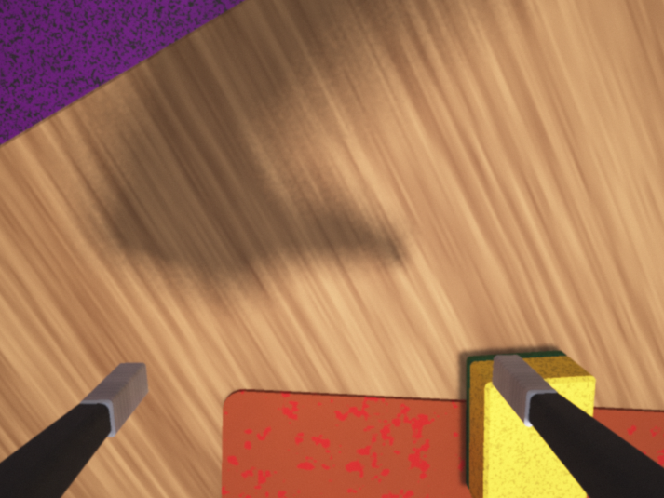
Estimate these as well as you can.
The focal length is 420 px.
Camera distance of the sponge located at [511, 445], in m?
Roughly 0.221 metres
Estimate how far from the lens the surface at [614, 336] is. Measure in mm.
Roughly 248 millimetres
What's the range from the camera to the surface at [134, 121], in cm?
Roughly 21.8 centimetres
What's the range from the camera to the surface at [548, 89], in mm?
Roughly 218 millimetres
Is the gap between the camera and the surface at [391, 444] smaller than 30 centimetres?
Yep
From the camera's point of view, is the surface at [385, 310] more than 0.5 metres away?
Nope
